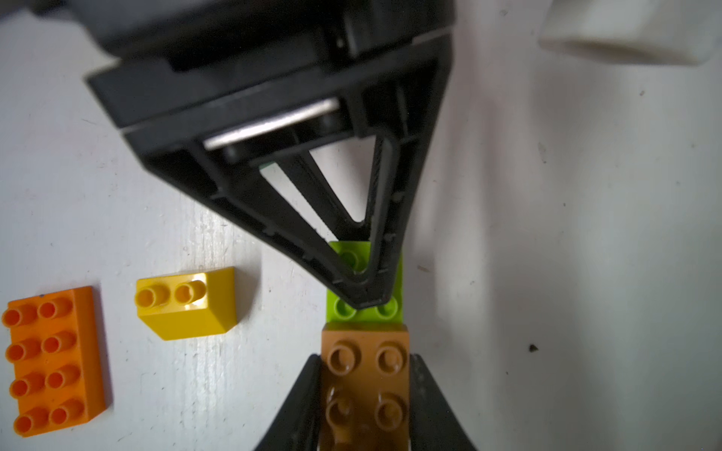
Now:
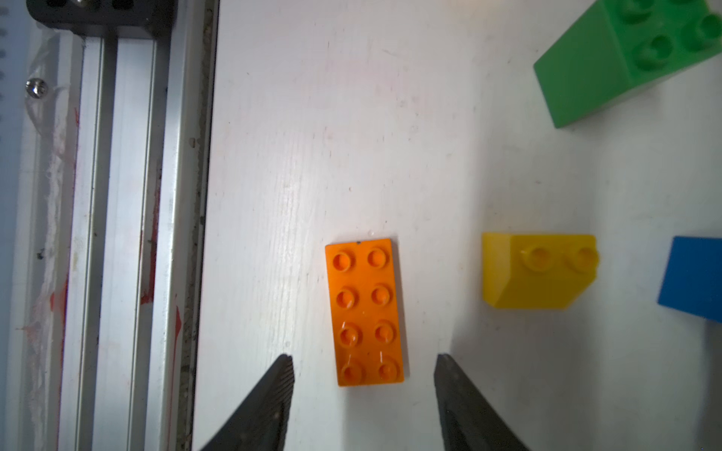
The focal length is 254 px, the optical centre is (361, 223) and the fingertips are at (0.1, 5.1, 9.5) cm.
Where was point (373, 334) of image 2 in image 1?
[46, 382]
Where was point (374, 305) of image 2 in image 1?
[46, 354]
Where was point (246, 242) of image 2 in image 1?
out of view
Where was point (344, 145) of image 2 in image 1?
[44, 204]
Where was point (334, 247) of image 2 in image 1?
[16, 303]
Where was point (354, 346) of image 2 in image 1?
[26, 396]
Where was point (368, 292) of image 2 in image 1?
[41, 343]
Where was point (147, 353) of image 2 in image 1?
out of view
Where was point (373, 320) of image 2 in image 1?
[48, 368]
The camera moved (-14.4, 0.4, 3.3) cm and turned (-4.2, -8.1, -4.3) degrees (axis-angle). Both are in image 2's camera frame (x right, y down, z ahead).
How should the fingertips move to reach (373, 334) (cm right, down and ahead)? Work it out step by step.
Match in image 1: (46, 382)
Lens distortion: small
Without the rotation = (46, 382) rotated by (4.2, 8.1, 4.3) degrees = (124, 319)
Disparity in x = 124 − 373 = -249 px
Pixels from centre = 124 − 361 = -237 px
Depth = (focal length × move right − pixels from centre × move ahead) ÷ disparity = (254 × (-14.4) − (-237) × 3.3) ÷ (-249) = (-3657.6 − (-782.1)) ÷ (-249) = -2875.5 ÷ (-249) = 11.5 cm
Right of the camera ≈ 0.5 cm
Down from the camera ≈ 4.8 cm
Offset = (right, down, depth) − fingertips = (0.5, 4.8, 11.5) − (0.1, 5.1, 9.5) = (0.4, -0.3, 2.0) cm
Between the fingers? no
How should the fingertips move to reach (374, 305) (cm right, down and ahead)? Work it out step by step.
Match in image 1: (46, 354)
Lens distortion: small
Without the rotation = (46, 354) rotated by (4.2, 8.1, 4.3) degrees = (124, 296)
Disparity in x = 124 − 374 = -250 px
Pixels from centre = 124 − 361 = -237 px
Depth = (focal length × move right − pixels from centre × move ahead) ÷ disparity = (254 × (-14.4) − (-237) × 3.3) ÷ (-250) = (-3657.6 − (-782.1)) ÷ (-250) = -2875.5 ÷ (-250) = 11.5 cm
Right of the camera ≈ 0.6 cm
Down from the camera ≈ 3.5 cm
Offset = (right, down, depth) − fingertips = (0.6, 3.5, 11.5) − (0.1, 5.1, 9.5) = (0.5, -1.6, 2.0) cm
Between the fingers? no
